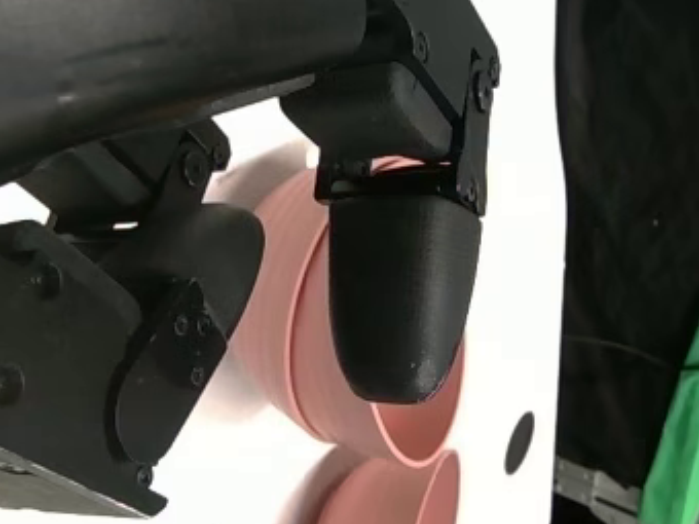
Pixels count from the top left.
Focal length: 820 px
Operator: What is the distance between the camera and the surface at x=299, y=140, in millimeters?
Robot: 354 mm
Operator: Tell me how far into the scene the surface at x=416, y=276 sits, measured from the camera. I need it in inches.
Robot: 5.1 in
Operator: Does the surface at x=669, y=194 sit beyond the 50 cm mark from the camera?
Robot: Yes
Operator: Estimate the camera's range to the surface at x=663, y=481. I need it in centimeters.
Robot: 112.2 cm
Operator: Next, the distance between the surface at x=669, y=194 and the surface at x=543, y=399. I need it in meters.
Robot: 0.328 m
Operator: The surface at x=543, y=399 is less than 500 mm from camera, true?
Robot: No
